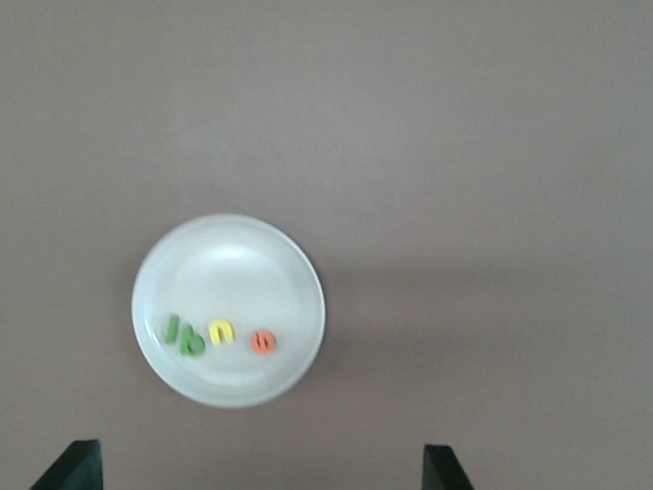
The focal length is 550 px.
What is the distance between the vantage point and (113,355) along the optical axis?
0.58 meters

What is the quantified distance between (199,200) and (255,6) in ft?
0.68

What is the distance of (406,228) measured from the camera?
0.57 metres

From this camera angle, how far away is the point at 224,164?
22.29 inches

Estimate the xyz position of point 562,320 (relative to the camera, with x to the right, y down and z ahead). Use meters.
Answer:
(0.249, 0.080, 0.584)

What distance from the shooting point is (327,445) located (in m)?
0.59

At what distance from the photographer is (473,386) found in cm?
58.8

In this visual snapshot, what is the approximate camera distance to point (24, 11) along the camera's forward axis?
1.805ft

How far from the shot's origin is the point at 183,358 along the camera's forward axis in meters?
0.57

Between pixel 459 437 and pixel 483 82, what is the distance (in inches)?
14.79

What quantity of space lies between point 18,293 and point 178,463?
0.26 metres

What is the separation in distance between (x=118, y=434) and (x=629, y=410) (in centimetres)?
55.8

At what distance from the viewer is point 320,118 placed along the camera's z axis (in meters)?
0.56

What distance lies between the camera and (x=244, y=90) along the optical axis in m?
0.56

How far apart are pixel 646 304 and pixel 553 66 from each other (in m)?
0.27

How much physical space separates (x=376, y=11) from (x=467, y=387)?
40.3 centimetres

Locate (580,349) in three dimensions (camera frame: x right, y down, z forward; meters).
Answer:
(0.270, 0.112, 0.587)

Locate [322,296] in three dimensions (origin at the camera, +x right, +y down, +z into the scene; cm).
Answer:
(-0.4, 5.3, 55.4)

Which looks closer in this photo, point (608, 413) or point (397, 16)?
point (397, 16)
